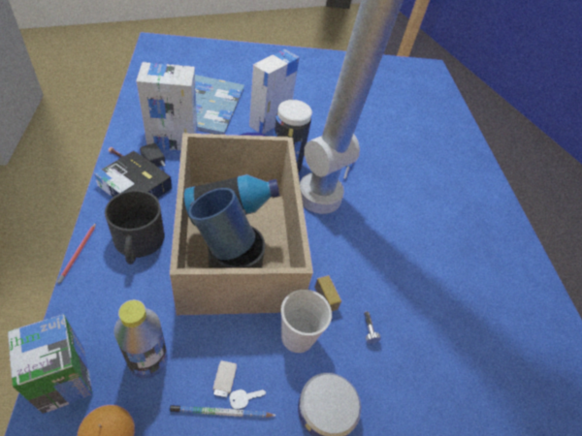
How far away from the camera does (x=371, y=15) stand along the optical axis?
0.56 meters

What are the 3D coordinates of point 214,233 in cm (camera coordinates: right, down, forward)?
(-10.7, 2.1, 58.8)

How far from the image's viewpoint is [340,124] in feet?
2.27

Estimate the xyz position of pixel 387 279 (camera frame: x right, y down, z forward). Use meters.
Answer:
(0.174, 0.111, 0.761)

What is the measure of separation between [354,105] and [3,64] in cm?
194.0

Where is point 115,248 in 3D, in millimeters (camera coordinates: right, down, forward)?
(-303, 53, 726)

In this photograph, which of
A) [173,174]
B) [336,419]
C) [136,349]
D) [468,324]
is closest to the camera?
[136,349]

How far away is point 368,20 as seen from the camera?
0.56 m

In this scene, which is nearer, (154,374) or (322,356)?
(154,374)

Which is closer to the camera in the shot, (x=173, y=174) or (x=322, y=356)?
(x=322, y=356)

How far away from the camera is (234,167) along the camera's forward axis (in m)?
0.83

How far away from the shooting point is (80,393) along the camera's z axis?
1.809 feet

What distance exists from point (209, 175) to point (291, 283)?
325 mm

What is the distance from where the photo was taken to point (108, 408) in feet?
1.69

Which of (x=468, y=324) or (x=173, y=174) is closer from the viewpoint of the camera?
(x=468, y=324)

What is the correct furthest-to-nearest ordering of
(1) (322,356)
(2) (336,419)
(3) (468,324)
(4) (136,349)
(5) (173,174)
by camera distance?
(5) (173,174) → (3) (468,324) → (1) (322,356) → (2) (336,419) → (4) (136,349)

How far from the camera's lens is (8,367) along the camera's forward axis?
1.39m

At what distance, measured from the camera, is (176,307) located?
64.4 centimetres

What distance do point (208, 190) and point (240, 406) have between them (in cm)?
32.8

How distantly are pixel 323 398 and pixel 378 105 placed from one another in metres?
0.79

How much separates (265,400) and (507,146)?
2.49m

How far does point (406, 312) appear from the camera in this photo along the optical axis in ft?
2.37

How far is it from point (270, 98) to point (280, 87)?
0.117ft
